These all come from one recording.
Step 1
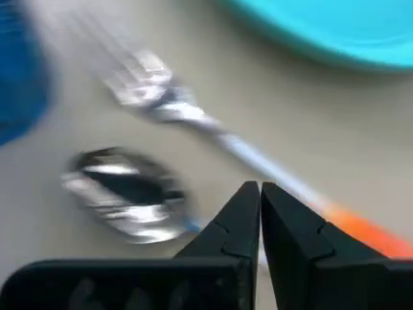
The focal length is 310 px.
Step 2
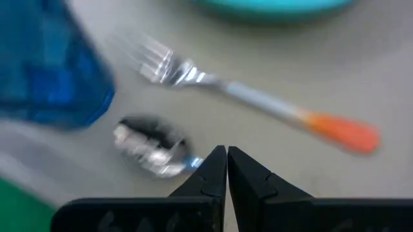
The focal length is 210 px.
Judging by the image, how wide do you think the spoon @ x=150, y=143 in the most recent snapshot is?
0.033 meters
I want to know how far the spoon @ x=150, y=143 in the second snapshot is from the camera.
0.137 meters
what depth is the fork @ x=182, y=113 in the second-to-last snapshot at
0.149 meters
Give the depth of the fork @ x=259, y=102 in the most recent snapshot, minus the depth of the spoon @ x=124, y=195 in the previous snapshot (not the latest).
0.023 meters
